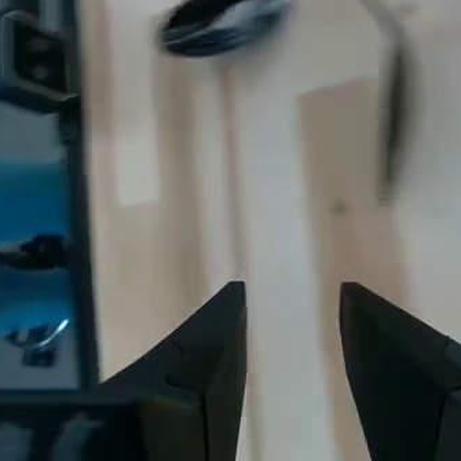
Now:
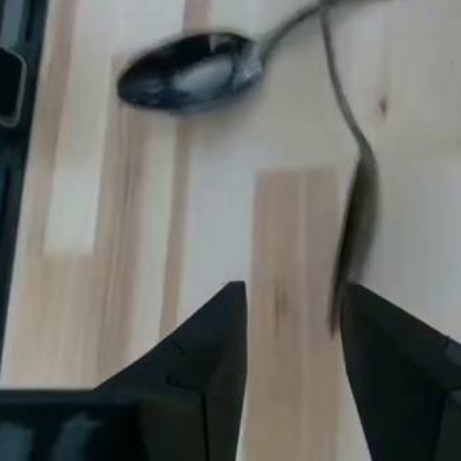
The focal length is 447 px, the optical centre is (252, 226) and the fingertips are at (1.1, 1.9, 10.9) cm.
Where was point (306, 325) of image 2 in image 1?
[359, 216]
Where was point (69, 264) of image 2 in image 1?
[141, 214]
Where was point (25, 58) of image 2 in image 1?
[66, 40]
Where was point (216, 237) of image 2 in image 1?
[268, 165]
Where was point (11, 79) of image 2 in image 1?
[59, 59]
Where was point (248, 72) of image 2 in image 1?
out of view
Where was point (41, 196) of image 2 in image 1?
[104, 159]
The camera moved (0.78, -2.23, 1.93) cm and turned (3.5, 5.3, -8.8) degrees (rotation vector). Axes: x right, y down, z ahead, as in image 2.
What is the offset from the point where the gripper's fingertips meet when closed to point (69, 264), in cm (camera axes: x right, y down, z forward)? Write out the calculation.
Match in image 1: (141, 214)
Lens distortion: small
With the camera's turn undone = (141, 214) rotated by (-3.5, -5.3, 8.8) degrees = (97, 221)
Parallax in y = 221 − 264 = -43 px
Pixels from centre = 221 − 226 = -5 px
Depth = (focal length × move down − pixels from centre × move ahead) ÷ parallax = (447 × (-2.23) − (-5) × 1.93) ÷ (-43) = (-996.81 − (-9.65)) ÷ (-43) = -987.16 ÷ (-43) = 23.0 cm
Right of the camera = (x − centre x) × depth ÷ focal length = (69 − 252) × 23.0 ÷ 447 = -9.4 cm
Down from the camera = (y − centre y) × depth ÷ focal length = (264 − 226) × 23.0 ÷ 447 = 2.0 cm
Offset = (right, down, depth) − fingertips = (-9.4, 2.0, 23.0) − (1.1, 1.9, 10.9) = (-10.5, 0.1, 12.1) cm
Would closing now pinch that exact spot? no
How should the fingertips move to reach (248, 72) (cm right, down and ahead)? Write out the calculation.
Match in image 1: out of view, so can't triangulate
Depth by eye ≈ 19.9 cm
Right of the camera = (x − centre x) × depth ÷ focal length = (248 − 252) × 19.9 ÷ 447 = -0.2 cm
Down from the camera = (y − centre y) × depth ÷ focal length = (72 − 226) × 19.9 ÷ 447 = -6.9 cm
Offset = (right, down, depth) − fingertips = (-0.2, -6.9, 19.9) − (1.1, 1.9, 10.9) = (-1.3, -8.8, 9.0) cm
Would closing now pinch that exact spot? no
